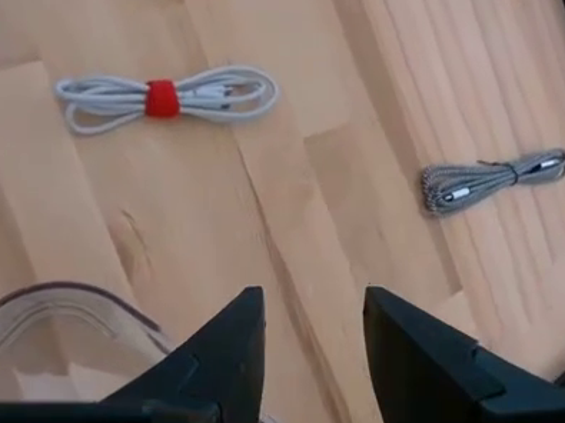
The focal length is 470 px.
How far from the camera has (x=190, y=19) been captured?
292 millimetres

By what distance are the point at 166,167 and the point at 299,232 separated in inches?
3.76

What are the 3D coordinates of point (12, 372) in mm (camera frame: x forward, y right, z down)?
(229, -137, 82)

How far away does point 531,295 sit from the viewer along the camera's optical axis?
15.82 inches

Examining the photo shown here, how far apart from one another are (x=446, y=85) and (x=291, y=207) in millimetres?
182

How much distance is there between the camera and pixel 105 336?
250mm

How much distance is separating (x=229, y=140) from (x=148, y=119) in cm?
5.1

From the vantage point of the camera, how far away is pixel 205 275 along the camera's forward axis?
0.911ft

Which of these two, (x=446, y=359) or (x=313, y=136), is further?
(x=313, y=136)

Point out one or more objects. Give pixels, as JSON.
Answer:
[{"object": "clear tray", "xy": [36, 315]}, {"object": "red tie", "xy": [165, 99]}]

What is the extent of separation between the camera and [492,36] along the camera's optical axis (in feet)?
1.369

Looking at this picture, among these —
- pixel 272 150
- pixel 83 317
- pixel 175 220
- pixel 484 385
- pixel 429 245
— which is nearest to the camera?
pixel 484 385

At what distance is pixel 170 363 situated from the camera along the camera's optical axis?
0.066 m

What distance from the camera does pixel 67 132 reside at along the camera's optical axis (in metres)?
0.254

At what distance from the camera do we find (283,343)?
0.295 meters

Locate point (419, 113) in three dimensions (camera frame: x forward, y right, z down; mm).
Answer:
(368, 108, -77)

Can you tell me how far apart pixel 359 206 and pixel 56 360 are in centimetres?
21.4
